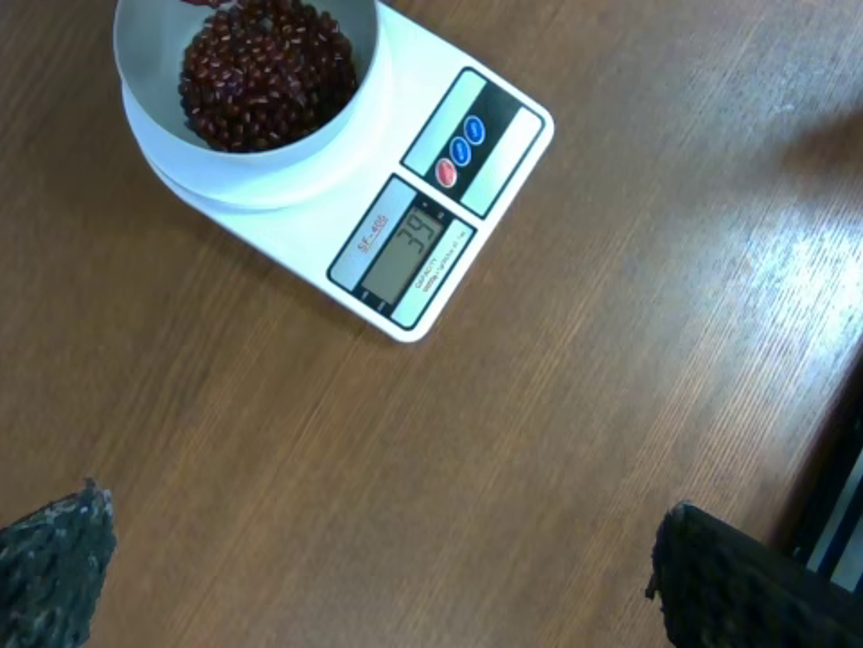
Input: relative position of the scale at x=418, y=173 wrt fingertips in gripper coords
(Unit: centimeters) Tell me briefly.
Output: Should be 1.4cm right, 0.6cm up and 25.0cm forward.
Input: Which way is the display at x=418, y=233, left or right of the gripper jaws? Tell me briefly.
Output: Right, that's it.
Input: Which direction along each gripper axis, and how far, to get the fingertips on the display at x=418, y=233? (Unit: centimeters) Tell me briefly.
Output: You'd move 1.4cm right, 2.2cm down and 23.5cm forward.
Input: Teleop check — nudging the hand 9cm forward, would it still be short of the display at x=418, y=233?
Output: yes
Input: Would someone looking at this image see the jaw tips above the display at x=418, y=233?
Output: No.
